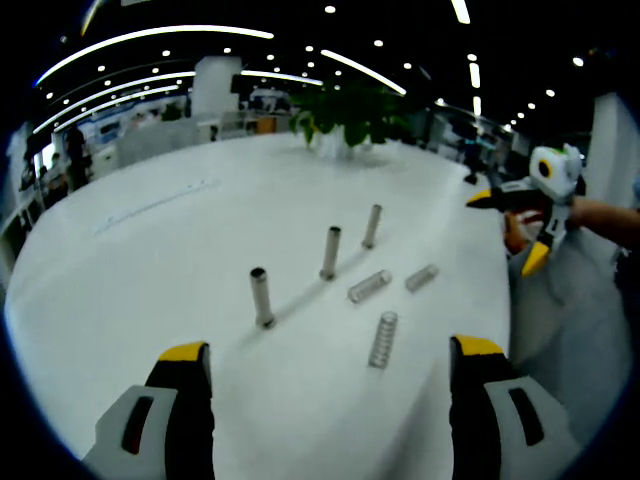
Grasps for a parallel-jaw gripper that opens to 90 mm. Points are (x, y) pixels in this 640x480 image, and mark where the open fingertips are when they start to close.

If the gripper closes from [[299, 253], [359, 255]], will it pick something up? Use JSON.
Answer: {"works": true}

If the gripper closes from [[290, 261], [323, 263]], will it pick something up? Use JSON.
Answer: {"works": false, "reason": "finger_hits_object"}

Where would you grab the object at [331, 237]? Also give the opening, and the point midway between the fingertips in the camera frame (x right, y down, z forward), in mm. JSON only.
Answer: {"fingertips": [[317, 249], [344, 263]], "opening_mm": 31, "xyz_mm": [4, 11, 205]}

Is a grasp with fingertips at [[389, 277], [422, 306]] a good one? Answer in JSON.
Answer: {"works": false, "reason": "slips"}

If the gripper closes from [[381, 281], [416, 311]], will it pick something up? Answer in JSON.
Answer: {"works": false, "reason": "misses"}

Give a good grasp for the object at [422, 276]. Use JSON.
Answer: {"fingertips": [[411, 269], [433, 288]]}

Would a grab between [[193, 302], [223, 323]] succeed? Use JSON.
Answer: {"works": false, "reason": "misses"}

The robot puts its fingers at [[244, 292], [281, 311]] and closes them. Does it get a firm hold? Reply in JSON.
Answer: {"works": true}

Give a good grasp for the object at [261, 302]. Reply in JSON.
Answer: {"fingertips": [[240, 304], [284, 299]]}

